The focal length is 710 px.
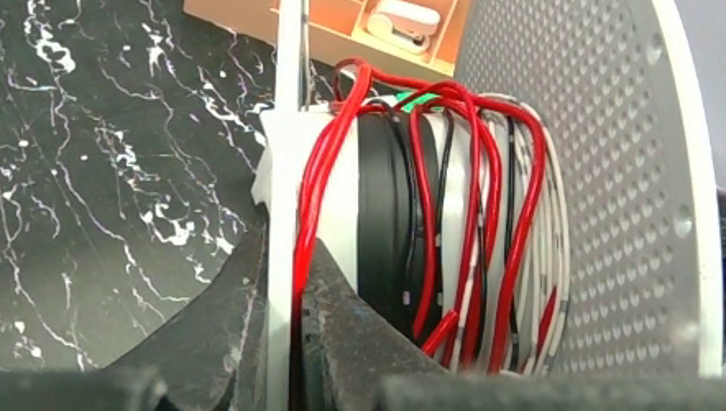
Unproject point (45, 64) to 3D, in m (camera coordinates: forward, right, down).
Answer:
(0.588, -0.277, -0.122)

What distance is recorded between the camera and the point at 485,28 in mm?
208

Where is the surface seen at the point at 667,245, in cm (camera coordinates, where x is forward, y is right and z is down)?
(11.6, 4.7, 0.6)

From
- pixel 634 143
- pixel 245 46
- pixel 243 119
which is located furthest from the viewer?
pixel 245 46

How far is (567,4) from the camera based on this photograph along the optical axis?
0.512ft

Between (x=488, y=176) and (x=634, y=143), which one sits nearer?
(x=634, y=143)

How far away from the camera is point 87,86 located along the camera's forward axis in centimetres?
59.0

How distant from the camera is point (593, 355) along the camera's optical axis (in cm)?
13.8

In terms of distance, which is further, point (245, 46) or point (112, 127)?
point (245, 46)

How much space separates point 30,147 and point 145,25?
0.170 meters

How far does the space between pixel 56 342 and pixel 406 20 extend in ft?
1.385

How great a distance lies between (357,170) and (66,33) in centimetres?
54.2

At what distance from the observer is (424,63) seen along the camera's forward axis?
27.00 inches

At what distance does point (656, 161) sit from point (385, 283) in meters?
0.065

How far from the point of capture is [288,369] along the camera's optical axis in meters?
0.103

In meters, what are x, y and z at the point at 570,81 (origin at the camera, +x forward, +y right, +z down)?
(0.152, 0.043, -0.026)

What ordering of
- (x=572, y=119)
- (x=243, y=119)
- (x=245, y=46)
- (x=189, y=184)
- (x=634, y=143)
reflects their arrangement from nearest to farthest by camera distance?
(x=634, y=143), (x=572, y=119), (x=189, y=184), (x=243, y=119), (x=245, y=46)

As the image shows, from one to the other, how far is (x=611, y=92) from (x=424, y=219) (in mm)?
48

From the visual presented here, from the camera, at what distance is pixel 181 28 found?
65.8cm

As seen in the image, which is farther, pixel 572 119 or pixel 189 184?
pixel 189 184

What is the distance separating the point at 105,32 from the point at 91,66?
44 mm

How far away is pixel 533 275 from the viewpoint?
155mm

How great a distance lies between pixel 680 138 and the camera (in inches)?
4.44
